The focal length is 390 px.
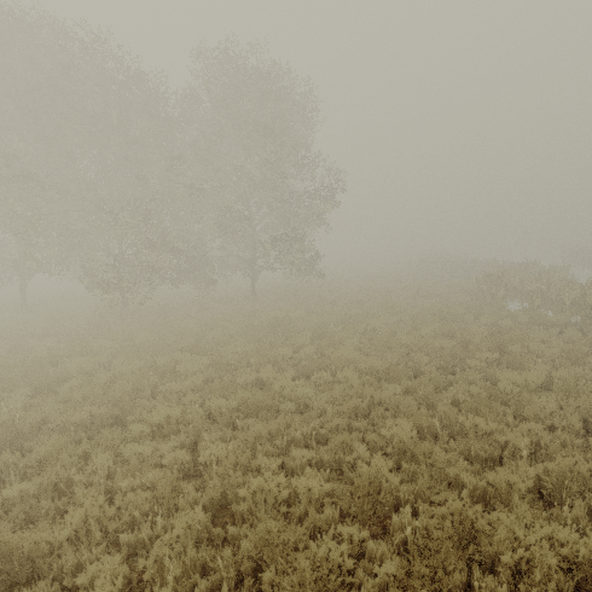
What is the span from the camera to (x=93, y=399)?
960 centimetres

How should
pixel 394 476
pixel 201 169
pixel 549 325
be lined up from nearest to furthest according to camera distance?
pixel 394 476 → pixel 549 325 → pixel 201 169

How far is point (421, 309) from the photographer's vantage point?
18.3 meters

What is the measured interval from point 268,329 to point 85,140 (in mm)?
13362

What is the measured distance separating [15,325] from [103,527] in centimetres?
1687

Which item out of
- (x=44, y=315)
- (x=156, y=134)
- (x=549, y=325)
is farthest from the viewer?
(x=44, y=315)

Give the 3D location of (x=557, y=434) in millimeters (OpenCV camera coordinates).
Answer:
(4678, 2469, 6566)

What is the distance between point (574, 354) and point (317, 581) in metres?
9.46

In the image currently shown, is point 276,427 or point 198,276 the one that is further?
point 198,276

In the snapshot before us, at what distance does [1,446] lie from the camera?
7.53 meters

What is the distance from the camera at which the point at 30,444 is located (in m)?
7.75

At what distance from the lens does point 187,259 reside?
915 inches

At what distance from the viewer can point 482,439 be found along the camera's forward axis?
21.8ft

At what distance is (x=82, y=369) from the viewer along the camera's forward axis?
11.7 metres

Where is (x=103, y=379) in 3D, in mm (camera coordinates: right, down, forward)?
(-5092, 2238, 10749)

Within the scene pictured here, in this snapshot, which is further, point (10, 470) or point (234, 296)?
point (234, 296)

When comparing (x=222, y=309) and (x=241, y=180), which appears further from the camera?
(x=241, y=180)

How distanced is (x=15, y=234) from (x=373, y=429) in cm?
1859

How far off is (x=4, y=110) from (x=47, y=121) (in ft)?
9.92

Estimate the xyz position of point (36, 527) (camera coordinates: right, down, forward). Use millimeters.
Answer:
(-3307, 2975, 5256)

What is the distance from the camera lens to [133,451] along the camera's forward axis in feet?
22.1
